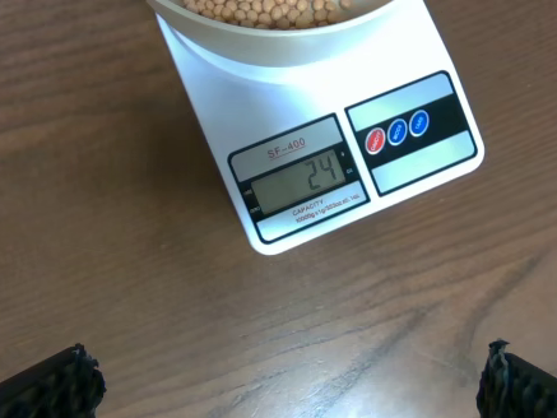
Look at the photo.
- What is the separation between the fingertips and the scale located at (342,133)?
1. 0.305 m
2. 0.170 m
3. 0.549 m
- 2
